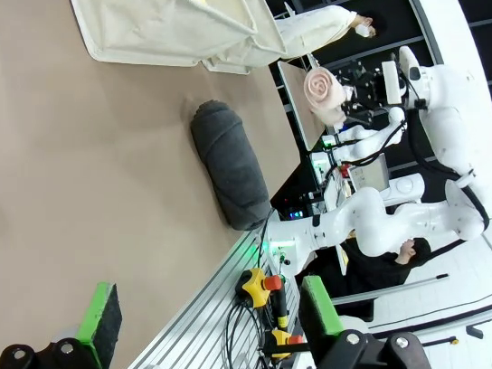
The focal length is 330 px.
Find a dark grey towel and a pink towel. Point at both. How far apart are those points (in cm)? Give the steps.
Dark grey towel: pixel (226, 153), depth: about 48.6 cm
Pink towel: pixel (325, 92), depth: about 57.1 cm
Gap in the image plane: about 23.5 cm
Depth gap = 57.1 - 48.6 = 8.5 cm
Straight-line distance = sqrt(gap in the image plane^2 + depth gap^2) = sqrt(23.5^2 + 8.5^2) = 25.0 cm
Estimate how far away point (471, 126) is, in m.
0.510
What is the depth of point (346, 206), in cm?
95.3
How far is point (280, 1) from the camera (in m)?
3.529
